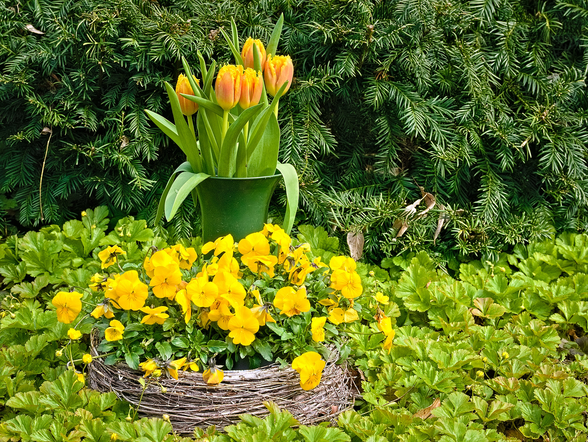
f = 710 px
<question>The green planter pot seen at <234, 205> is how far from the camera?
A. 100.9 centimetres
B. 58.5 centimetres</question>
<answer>A. 100.9 centimetres</answer>
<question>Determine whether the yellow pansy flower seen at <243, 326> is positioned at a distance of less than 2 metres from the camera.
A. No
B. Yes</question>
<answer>B. Yes</answer>
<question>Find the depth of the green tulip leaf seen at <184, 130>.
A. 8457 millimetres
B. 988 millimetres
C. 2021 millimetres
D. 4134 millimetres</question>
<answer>B. 988 millimetres</answer>
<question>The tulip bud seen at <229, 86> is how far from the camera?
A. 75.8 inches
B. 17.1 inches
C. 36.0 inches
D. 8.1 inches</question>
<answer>C. 36.0 inches</answer>
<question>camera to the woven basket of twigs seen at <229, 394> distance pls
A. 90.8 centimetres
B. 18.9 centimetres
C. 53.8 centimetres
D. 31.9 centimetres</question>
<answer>A. 90.8 centimetres</answer>
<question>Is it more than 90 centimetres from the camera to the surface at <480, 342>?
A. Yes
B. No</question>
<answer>A. Yes</answer>
